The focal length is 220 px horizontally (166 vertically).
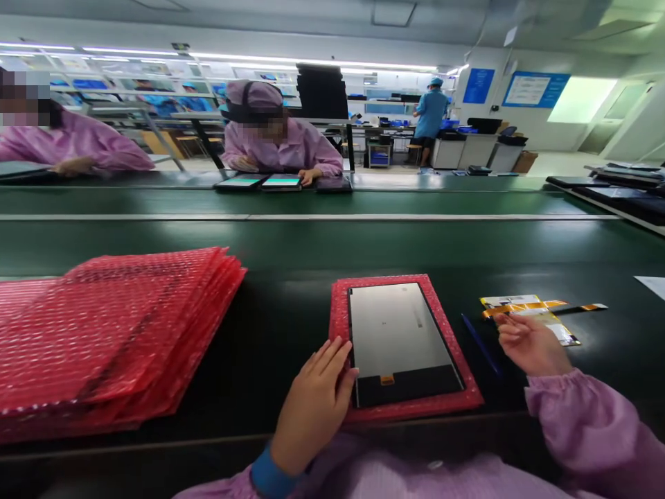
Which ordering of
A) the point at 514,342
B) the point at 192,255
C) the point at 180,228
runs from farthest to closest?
the point at 180,228, the point at 192,255, the point at 514,342

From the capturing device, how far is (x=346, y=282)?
1.550ft

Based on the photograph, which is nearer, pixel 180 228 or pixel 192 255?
pixel 192 255

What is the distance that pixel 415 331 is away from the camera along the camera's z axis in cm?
34.7

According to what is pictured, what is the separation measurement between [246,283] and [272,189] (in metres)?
0.72

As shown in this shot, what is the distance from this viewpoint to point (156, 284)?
404 millimetres

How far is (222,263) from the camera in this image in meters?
0.46

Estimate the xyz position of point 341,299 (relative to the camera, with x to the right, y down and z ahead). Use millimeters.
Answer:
(20, 129, 435)

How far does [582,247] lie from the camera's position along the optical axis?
28.94 inches

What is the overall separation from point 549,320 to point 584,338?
4.013 ft

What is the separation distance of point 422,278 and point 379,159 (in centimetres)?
370.5

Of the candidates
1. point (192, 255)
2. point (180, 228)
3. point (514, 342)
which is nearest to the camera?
point (514, 342)

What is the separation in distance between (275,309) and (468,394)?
1234mm

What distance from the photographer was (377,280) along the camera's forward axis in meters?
0.46

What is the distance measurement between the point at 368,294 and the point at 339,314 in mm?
74

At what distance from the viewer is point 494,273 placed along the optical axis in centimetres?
98.9

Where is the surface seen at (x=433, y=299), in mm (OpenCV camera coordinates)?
(194, 131, 396)

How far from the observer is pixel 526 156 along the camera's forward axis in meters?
3.07

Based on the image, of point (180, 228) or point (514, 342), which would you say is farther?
point (180, 228)

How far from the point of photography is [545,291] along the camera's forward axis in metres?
0.91

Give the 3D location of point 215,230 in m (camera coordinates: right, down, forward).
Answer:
(-0.568, -0.129, 1.306)

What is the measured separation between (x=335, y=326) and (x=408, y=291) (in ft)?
0.53
